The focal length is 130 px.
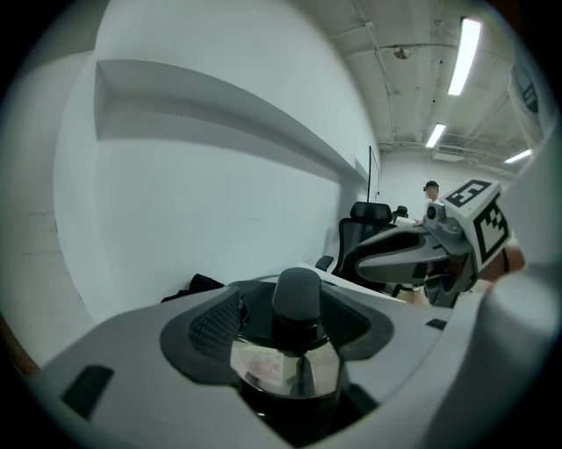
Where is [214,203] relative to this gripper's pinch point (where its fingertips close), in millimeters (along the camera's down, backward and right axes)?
(-130, -340, -247)

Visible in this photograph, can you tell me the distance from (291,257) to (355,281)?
0.653m

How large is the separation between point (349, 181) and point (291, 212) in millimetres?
1263

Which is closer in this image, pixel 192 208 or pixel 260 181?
pixel 192 208

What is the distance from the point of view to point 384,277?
0.112 m

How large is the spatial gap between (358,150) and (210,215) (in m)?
1.645

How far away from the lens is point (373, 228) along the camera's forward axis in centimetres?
98.1

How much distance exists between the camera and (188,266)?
1.317 ft

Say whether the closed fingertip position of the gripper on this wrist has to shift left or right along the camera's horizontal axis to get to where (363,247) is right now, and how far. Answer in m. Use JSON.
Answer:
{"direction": "right", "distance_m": 0.110}

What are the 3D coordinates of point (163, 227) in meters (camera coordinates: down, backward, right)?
(0.012, -0.333, -0.362)

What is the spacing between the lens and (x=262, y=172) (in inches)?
23.05

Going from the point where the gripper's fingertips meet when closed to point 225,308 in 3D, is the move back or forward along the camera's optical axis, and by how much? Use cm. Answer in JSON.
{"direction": "back", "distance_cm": 4.3}

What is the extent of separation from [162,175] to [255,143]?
0.391 meters

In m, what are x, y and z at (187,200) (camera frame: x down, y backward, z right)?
(-0.077, -0.378, -0.304)

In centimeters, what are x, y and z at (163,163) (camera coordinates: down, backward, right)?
(-18.3, -30.2, -35.2)

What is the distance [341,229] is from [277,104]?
1056 millimetres

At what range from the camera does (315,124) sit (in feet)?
1.869

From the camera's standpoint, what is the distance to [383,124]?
2.344m

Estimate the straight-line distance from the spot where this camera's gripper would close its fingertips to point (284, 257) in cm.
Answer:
69.7

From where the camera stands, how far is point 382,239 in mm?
157

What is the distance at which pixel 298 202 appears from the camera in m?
0.814

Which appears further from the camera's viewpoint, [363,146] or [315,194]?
[363,146]

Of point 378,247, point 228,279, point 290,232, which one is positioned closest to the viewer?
point 378,247

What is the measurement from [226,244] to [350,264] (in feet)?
3.378

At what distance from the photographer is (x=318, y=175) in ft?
3.155

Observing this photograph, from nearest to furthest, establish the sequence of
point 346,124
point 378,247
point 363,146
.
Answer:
1. point 378,247
2. point 346,124
3. point 363,146

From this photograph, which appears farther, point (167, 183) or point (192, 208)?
point (192, 208)
